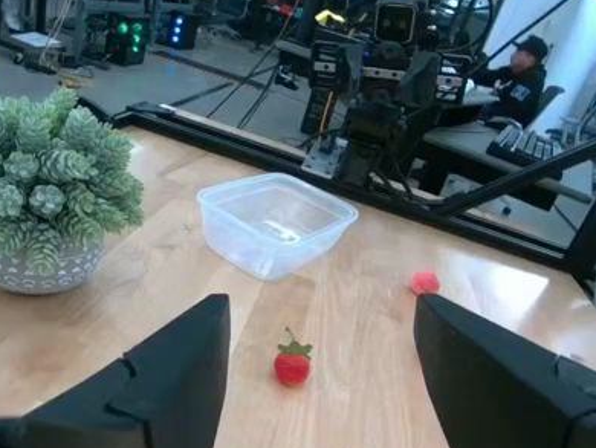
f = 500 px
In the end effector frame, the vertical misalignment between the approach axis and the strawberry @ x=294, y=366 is 16.0 cm down.
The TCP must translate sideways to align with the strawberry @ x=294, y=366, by 0.2 cm left.
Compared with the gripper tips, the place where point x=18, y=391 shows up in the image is lower.
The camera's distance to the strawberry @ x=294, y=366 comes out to 36.3 cm.
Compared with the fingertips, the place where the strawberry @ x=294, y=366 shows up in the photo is lower.
